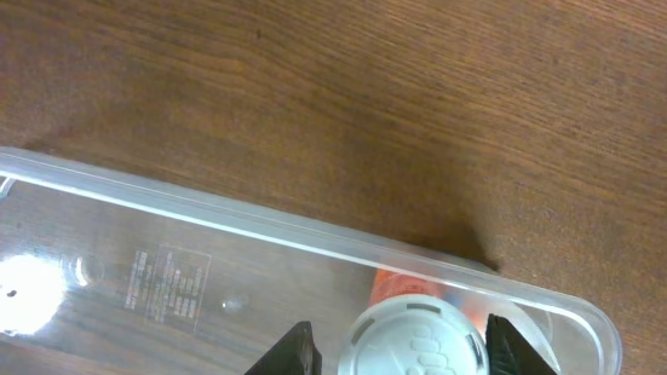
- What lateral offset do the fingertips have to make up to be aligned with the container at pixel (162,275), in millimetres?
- Maybe 130 mm to the left.
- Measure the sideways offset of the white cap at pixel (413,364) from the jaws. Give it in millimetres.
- 7 mm to the right, more or less.
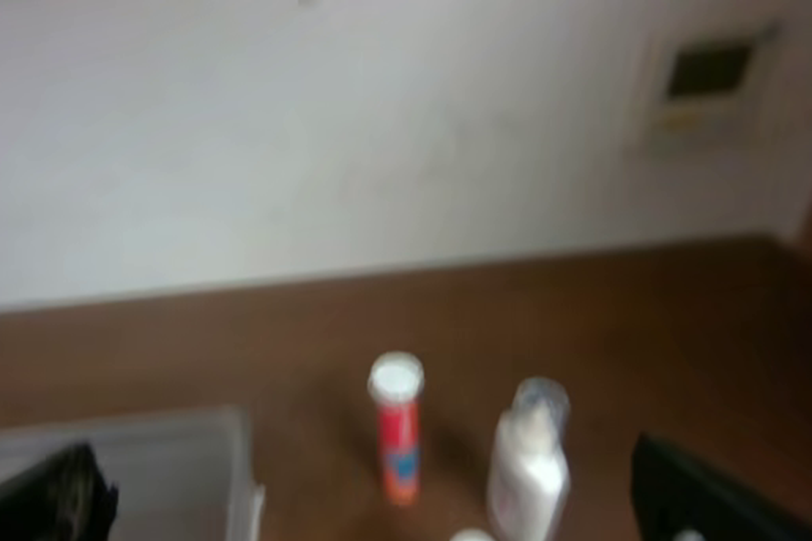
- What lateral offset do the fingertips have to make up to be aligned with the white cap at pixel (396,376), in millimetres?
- Maybe 34 mm to the right.
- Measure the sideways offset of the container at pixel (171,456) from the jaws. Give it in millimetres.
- 137 mm to the left, more or less.
